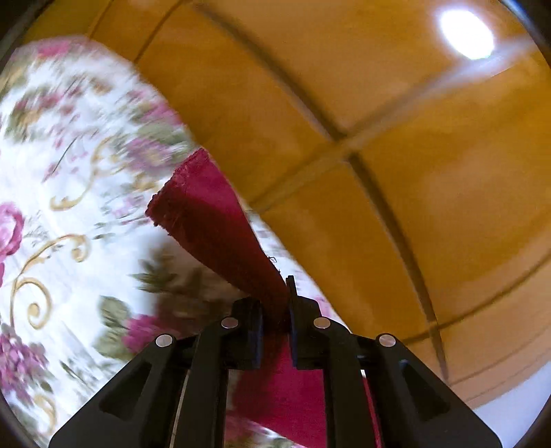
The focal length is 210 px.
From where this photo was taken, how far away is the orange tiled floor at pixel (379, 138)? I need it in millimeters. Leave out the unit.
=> 235
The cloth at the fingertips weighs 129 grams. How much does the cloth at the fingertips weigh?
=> It weighs 129 grams.
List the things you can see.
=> There is a black gripper, a dark red cloth, a white floral fabric and orange-brown tiles.
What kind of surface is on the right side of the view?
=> Shiny orange-brown tiles
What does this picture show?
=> A black two-fingered gripper is at a piece of dark red cloth, with floral fabric and shiny orange-brown tiles behind it.
